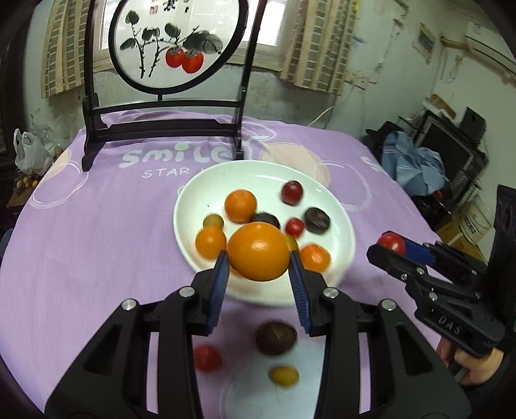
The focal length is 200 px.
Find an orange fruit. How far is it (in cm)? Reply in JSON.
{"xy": [258, 251], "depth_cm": 10.1}
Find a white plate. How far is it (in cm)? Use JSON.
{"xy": [206, 189], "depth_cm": 30.0}
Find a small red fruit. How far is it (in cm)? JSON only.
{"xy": [208, 357], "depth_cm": 13.6}
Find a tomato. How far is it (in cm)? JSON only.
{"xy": [392, 241], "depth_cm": 13.5}
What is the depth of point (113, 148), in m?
0.359
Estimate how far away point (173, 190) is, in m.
0.295
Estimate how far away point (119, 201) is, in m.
0.258
